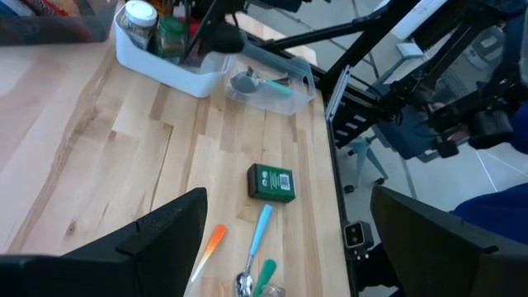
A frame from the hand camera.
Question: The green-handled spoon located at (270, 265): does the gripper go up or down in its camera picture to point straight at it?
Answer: down

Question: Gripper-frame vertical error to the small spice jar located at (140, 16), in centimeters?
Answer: 11.1 up

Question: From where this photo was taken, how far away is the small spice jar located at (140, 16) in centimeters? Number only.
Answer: 40.6

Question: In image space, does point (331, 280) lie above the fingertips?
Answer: no

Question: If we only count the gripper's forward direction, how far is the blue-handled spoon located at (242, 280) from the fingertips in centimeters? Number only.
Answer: 20.3

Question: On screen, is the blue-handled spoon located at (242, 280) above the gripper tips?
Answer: no

